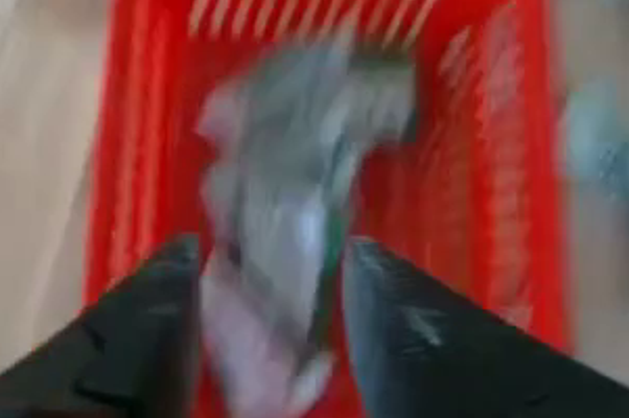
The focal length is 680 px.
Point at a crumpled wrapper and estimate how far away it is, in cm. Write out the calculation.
Location: (276, 226)
Endpoints: (220, 378), (336, 31)
Size in pixels = sqrt((336 - 220)^2 + (378 - 31)^2) = 366 px
Physical size ≈ 11.3 cm
Depth = focal length * physical size / size in pixels = 680 * 11.3 / 366 = 21.0 cm
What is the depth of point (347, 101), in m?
0.220
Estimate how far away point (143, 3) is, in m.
0.189
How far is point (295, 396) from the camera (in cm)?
19.8
